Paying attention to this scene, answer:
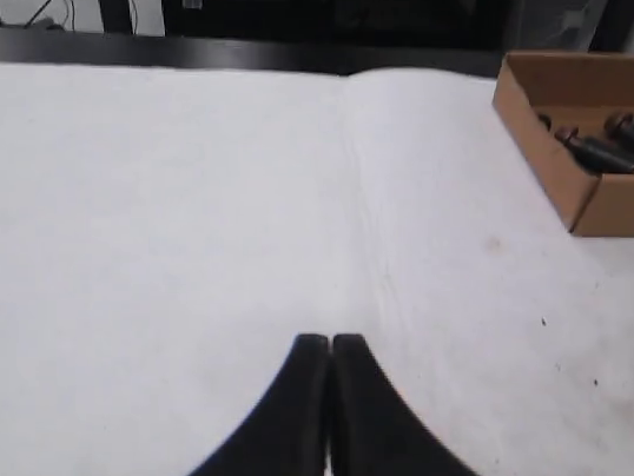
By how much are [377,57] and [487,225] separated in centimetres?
21.1

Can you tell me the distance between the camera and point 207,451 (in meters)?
0.215

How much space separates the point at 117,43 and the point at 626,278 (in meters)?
0.400

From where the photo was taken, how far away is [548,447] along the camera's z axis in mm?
224

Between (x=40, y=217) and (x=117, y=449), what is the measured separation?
0.472 ft

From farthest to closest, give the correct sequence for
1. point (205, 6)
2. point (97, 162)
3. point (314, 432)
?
point (205, 6) > point (97, 162) > point (314, 432)

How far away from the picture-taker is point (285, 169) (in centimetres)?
34.8

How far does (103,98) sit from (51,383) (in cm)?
22.9

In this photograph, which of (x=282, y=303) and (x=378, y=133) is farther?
(x=378, y=133)

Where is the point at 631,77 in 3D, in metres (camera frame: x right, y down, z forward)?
(0.224, -0.115, 0.414)

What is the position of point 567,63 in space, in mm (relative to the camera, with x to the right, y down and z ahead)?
(175, -122, 404)

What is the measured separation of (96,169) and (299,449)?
298mm

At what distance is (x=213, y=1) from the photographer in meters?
1.496

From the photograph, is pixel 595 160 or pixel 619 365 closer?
pixel 619 365

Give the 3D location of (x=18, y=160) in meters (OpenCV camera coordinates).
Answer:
(-0.173, -0.045, 0.339)

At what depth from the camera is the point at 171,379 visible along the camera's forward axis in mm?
236

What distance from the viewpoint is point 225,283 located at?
0.907ft

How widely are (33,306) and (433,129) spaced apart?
0.263 m

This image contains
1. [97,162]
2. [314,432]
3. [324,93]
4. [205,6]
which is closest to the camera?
[314,432]

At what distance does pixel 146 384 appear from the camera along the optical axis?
234mm

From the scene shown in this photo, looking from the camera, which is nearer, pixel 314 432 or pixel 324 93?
pixel 314 432

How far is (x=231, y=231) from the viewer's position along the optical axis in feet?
0.996

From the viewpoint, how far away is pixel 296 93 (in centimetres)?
41.8
